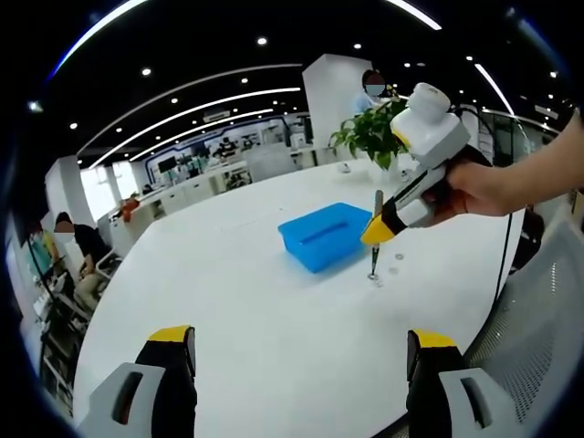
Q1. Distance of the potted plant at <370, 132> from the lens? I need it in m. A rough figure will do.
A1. Along the camera's viewing axis, the potted plant at <370, 132> is 0.62 meters out.

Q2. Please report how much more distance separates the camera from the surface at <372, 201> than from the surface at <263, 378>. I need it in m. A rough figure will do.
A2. The surface at <372, 201> is more remote from the camera than the surface at <263, 378> by 0.38 meters.

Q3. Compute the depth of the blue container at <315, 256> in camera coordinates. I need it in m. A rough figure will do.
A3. The picture puts the blue container at <315, 256> at a depth of 0.31 meters.

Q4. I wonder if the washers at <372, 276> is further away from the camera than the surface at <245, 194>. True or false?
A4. false

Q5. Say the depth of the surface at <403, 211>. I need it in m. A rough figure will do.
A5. Along the camera's viewing axis, the surface at <403, 211> is 0.17 meters out.

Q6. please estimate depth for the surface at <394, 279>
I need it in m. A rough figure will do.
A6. Measured from the camera, the surface at <394, 279> is 0.27 meters away.

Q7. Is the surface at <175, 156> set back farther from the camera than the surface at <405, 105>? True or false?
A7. true

